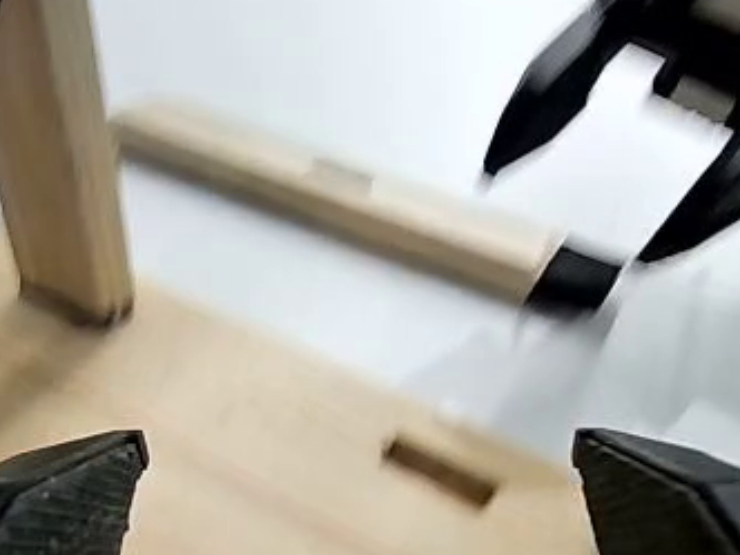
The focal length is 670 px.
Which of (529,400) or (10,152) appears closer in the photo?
(10,152)

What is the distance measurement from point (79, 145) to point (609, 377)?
219 millimetres

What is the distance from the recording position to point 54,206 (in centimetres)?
20.8

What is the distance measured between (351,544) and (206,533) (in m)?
0.041

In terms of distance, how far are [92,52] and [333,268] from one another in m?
0.142

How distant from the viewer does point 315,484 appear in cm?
19.6

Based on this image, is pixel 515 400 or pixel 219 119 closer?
pixel 515 400

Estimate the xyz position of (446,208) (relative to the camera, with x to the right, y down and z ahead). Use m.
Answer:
(0.035, -0.030, 0.321)

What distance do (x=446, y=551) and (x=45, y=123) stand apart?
0.165m

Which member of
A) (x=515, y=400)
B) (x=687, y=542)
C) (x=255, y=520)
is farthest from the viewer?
(x=515, y=400)

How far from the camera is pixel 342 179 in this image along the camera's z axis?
1.074 feet

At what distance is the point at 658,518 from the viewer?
73mm

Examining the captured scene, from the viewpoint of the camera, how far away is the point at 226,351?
23.3 cm

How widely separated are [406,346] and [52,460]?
0.705ft

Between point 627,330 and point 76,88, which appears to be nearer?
point 76,88

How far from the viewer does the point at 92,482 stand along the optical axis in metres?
0.077

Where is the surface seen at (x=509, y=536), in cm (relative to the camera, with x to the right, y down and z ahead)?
(4.2, 7.7, 19.4)

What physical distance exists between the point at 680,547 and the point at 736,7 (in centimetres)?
20.1

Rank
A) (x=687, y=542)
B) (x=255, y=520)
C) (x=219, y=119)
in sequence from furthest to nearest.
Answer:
(x=219, y=119)
(x=255, y=520)
(x=687, y=542)

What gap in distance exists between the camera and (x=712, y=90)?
0.771ft

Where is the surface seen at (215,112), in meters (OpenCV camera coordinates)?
(-0.086, -0.088, 0.390)

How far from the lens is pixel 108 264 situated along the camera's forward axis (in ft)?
0.720

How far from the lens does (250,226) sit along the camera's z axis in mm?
323
